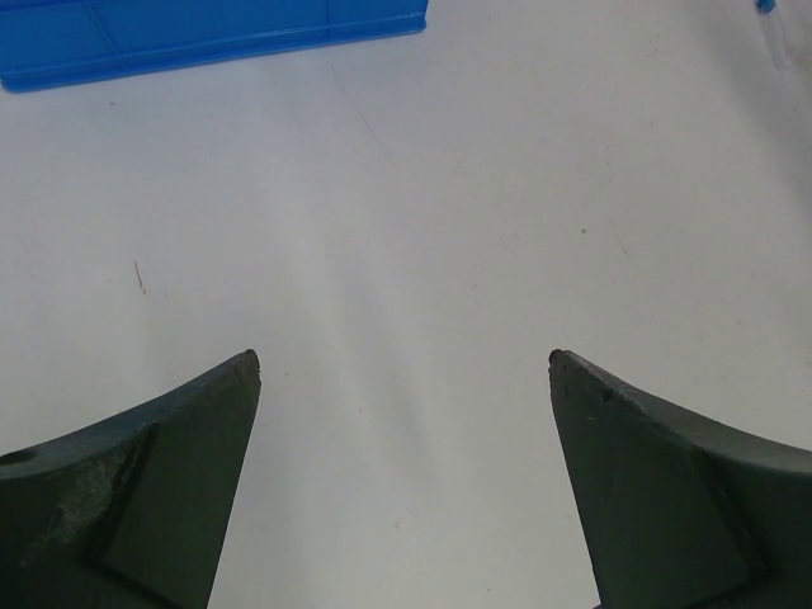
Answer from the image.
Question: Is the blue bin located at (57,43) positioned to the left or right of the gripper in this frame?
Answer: left

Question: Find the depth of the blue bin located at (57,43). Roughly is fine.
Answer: 35 cm

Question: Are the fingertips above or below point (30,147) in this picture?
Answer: below

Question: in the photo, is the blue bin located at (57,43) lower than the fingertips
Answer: no

